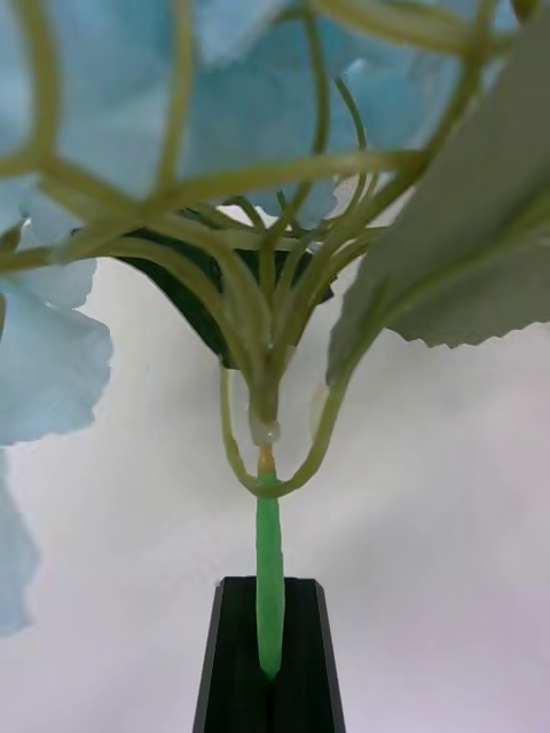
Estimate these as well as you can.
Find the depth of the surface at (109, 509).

Maybe 6.8 inches.

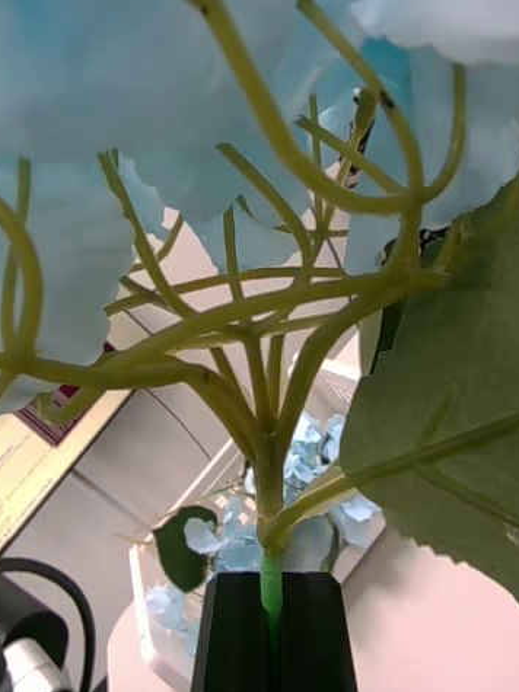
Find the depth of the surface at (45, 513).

Maybe 85.9 inches.

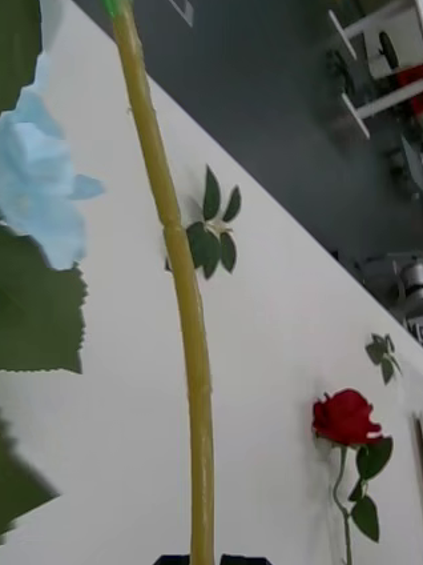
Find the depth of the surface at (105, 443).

Maybe 14.6 inches.

